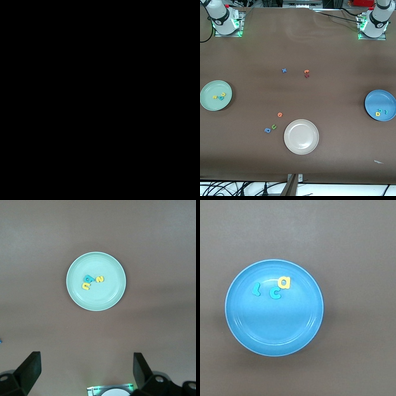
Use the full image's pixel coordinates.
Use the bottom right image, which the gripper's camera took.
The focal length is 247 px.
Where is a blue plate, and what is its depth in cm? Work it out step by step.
Location: (274, 327)
Opposite edges: (225, 307), (324, 307)
Apparent span = 324 - 225 = 99 px
Real span ~ 19.8 cm
Distance from the camera = focal length * real span / apparent span = 247 * 19.8 / 99 = 49.4 cm
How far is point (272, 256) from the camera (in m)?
0.494
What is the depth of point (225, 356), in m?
0.544
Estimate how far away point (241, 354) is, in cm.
54.2
